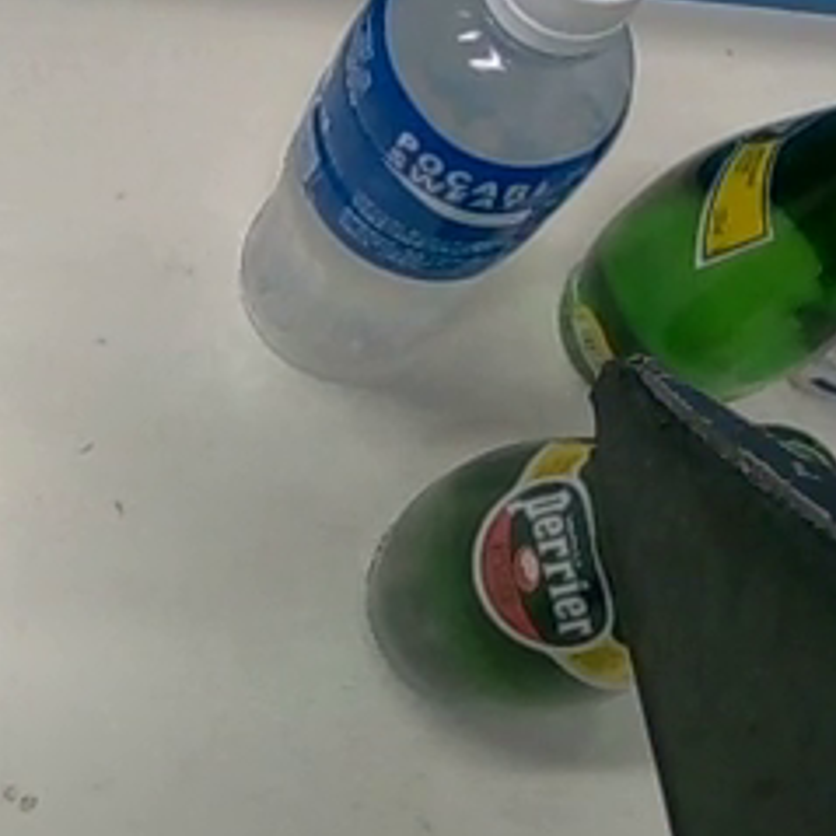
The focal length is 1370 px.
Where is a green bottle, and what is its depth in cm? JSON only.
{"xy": [487, 589], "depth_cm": 31.4}
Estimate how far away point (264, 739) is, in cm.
38.7
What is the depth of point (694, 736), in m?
0.116
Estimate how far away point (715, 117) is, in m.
0.492
